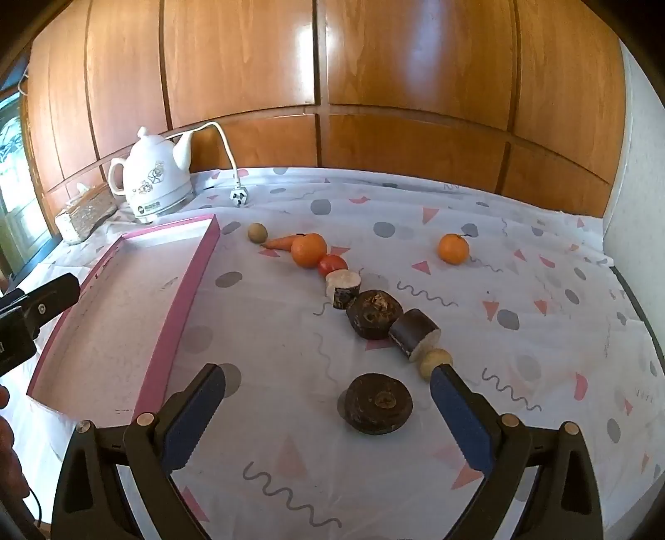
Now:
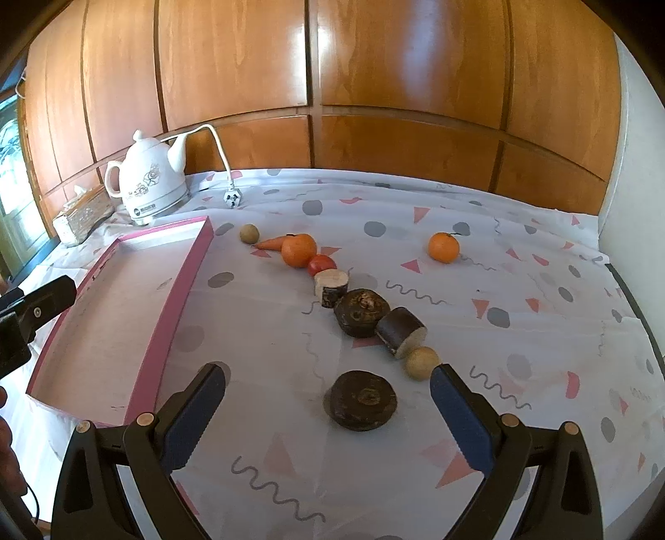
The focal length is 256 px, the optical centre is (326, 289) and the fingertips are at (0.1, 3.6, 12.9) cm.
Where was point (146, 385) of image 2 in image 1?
[152, 387]
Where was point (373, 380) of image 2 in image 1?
[389, 383]
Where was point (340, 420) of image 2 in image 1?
[355, 423]
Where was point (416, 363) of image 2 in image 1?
[430, 365]
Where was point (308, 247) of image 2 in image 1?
[318, 247]
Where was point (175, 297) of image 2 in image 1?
[181, 296]
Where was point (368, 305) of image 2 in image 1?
[382, 307]
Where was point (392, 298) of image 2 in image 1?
[404, 299]
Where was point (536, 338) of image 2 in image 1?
[545, 340]
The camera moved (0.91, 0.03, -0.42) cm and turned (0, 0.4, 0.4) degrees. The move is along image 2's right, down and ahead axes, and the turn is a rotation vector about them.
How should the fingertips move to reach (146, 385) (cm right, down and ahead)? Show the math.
In image 1: (152, 387)
Lens distortion: too large to triangulate
Depth by eye: about 14.6 cm
Right of the camera: about -13.5 cm
Down from the camera: about 7.1 cm
From the fingertips = (right, down, depth) - fingertips = (-13.5, 7.1, 14.6) - (0.1, 3.6, 12.9) = (-13.6, 3.5, 1.7) cm
If I closed now, would that point be between the fingertips? no
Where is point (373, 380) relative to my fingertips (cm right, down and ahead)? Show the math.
In image 1: (389, 383)
Lens distortion: too large to triangulate
Depth by eye: about 16.1 cm
Right of the camera: about 3.1 cm
Down from the camera: about 6.0 cm
From the fingertips = (right, down, depth) - fingertips = (3.1, 6.0, 16.1) - (0.1, 3.6, 12.9) = (3.0, 2.4, 3.2) cm
If I closed now, would that point be between the fingertips? no
